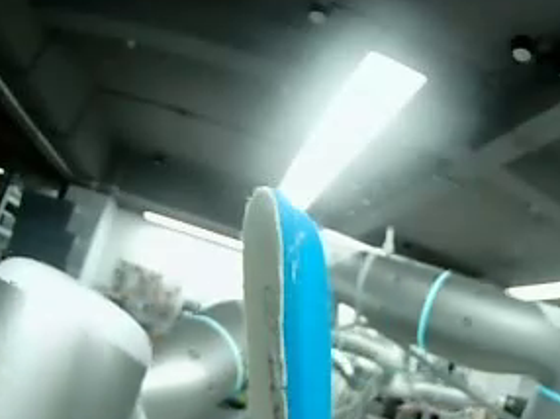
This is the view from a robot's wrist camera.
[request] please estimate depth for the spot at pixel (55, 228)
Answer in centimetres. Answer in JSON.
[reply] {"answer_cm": 162.4}
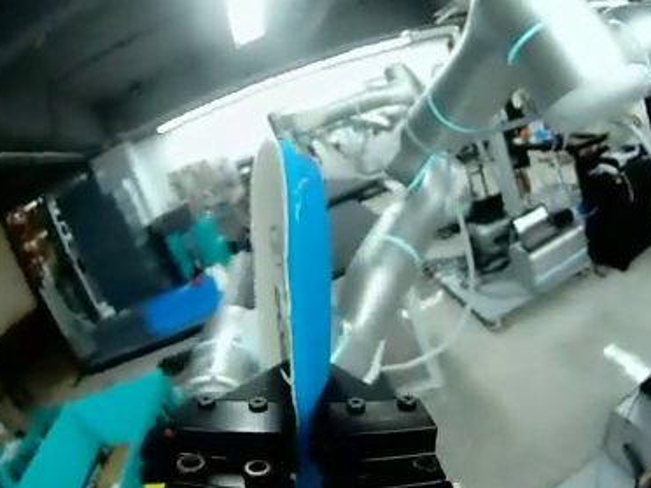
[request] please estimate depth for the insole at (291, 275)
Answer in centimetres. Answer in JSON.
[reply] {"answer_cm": 9.4}
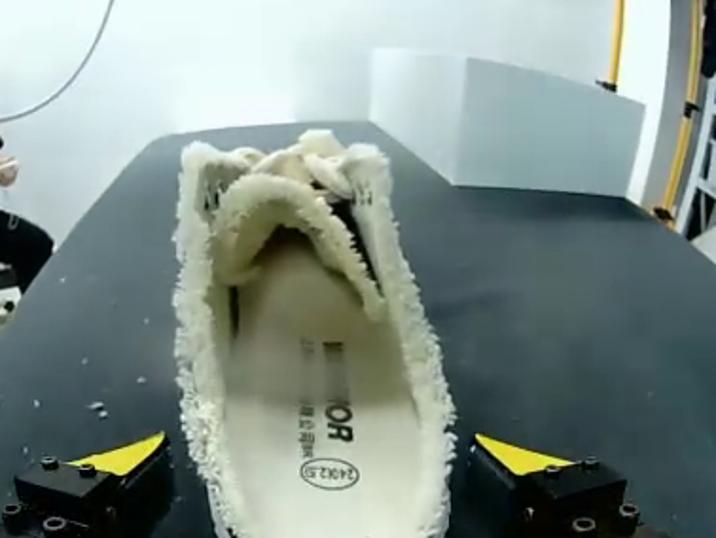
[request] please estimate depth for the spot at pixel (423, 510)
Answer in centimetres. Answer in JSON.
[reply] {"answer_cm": 9.1}
